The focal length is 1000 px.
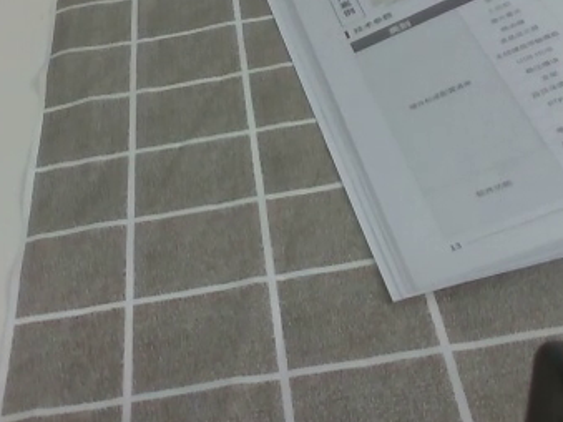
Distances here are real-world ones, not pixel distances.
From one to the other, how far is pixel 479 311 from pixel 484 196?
0.150 feet

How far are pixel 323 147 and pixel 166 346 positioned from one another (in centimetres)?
10.5

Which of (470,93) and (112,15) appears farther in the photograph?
(112,15)

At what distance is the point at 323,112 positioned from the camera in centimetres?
40.2

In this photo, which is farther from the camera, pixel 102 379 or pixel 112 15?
pixel 112 15

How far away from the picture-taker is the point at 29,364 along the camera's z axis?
0.33m

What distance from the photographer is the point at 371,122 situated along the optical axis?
1.276 ft

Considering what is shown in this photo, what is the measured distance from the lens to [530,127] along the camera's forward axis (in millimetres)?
361

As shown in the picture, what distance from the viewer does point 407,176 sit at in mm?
364

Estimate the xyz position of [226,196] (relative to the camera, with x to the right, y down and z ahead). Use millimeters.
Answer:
(-21, -5, 376)

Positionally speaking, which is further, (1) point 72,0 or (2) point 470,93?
(1) point 72,0

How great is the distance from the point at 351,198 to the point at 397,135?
34 mm

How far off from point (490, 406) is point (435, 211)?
78 mm

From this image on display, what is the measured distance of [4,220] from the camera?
0.39 meters

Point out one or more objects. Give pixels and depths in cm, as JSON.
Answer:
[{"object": "book", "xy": [515, 65], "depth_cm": 38.2}]

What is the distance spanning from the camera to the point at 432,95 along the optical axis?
38.7cm

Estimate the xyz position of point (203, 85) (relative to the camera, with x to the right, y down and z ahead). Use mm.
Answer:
(-34, -54, 429)

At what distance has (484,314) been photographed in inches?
12.58
